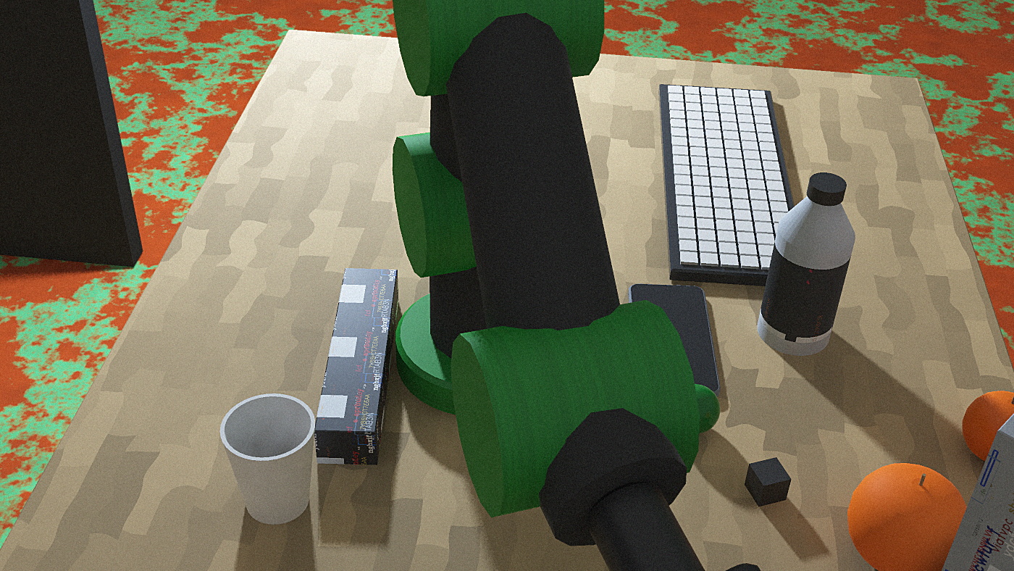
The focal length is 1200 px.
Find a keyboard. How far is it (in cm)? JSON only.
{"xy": [721, 182], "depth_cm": 123.6}
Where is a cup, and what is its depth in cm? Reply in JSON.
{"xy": [269, 435], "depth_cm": 90.1}
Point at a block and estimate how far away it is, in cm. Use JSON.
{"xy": [767, 482], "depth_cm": 90.5}
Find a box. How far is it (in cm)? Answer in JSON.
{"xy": [358, 369], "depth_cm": 97.0}
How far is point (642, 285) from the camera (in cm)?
111.4
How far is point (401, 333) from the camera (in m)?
1.01
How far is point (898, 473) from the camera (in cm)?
84.7
